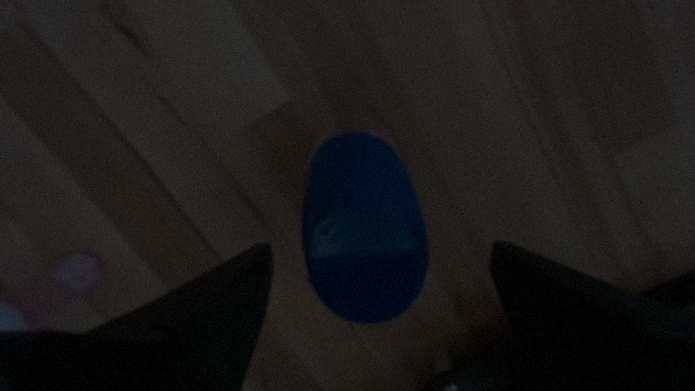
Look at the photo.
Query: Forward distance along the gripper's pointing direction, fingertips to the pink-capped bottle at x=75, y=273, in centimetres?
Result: about 9 cm
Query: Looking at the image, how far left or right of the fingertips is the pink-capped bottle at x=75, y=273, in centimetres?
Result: 19 cm left
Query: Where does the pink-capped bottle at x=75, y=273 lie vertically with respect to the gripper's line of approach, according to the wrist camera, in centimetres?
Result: 7 cm down
